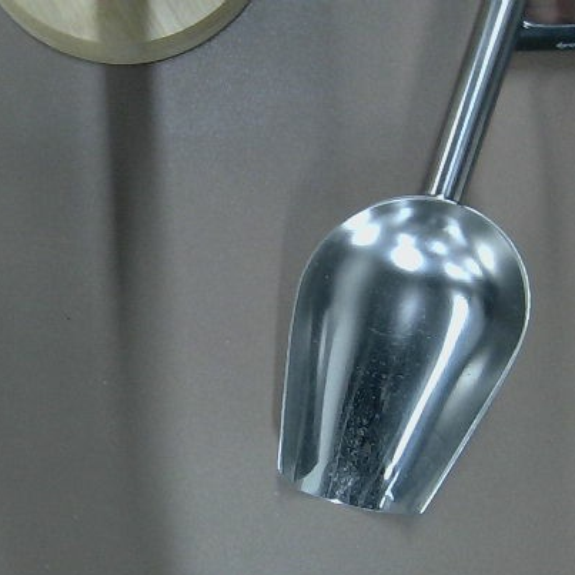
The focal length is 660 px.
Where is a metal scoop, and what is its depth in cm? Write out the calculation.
Position in the image: (414, 298)
Opposite edges: (357, 214), (528, 312)
Size in the image = √((528 - 357)² + (312 - 214)²) = 197 px
True size ≈ 8.3 cm
Distance = focal length · true size / size in the image = 660 · 8.3 / 197 = 27.8 cm
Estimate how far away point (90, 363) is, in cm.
32.0
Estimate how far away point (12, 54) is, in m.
0.316
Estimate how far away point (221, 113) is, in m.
0.315
